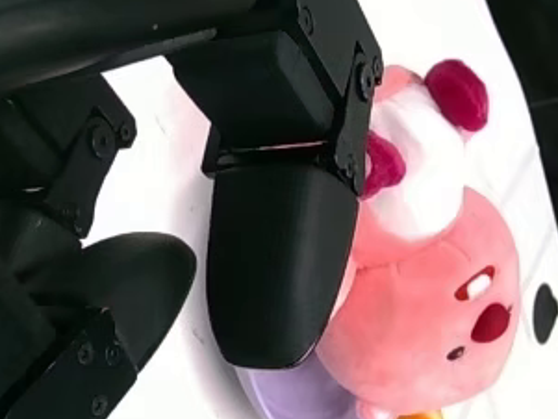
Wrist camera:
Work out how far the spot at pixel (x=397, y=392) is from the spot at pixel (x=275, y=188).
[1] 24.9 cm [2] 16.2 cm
1
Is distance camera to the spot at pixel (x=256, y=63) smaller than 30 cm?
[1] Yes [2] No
1
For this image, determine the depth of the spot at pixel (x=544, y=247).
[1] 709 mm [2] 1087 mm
1
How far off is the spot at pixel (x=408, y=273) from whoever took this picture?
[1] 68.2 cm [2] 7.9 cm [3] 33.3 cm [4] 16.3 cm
3
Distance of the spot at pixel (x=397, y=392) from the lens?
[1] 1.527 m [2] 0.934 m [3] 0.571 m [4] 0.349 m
4
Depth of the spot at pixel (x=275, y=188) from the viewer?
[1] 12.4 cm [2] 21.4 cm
1
